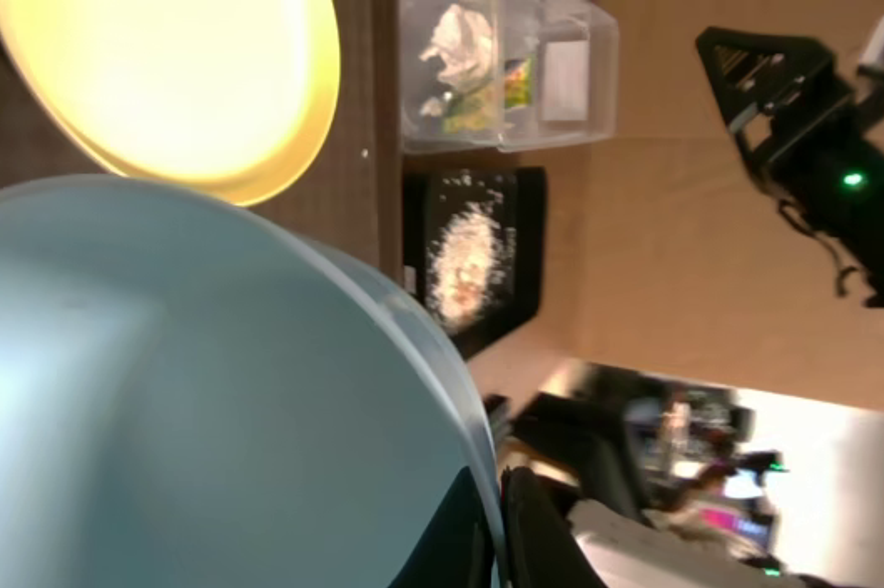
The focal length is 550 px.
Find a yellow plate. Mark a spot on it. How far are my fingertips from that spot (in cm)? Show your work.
Where the fingertips would meet: pixel (483, 493), depth ~ 9.5 cm
Yellow plate: pixel (186, 86), depth ~ 28.4 cm
Forward = object depth - fingertip depth = 28.4 - 9.5 = 18.9 cm
Right of the fingertips ~ -15.9 cm
Down from the fingertips ~ -14.8 cm
Straight-line distance = sqrt(forward**2 + right**2 + down**2) = sqrt(18.9**2 + (-15.9)**2 + (-14.8)**2) = 28.8 cm
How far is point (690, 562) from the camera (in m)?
0.43
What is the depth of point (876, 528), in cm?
300.8
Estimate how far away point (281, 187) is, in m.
0.32
